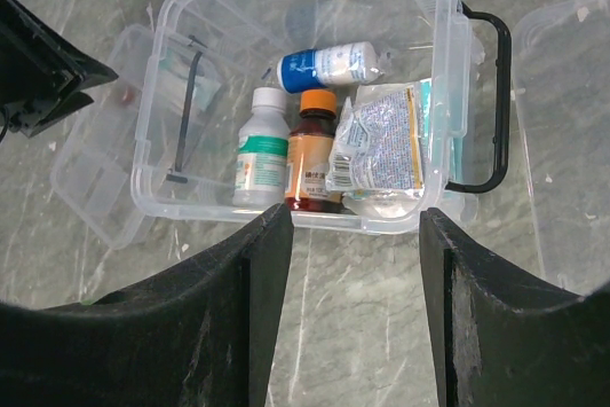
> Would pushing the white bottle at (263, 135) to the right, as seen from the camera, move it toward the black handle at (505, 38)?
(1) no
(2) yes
2
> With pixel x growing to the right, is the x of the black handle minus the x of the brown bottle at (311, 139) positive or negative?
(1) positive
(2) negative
1
